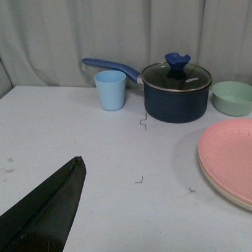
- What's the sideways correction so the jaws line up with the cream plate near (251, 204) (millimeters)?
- 126mm right.
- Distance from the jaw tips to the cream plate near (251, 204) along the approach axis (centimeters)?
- Approx. 15.9cm.
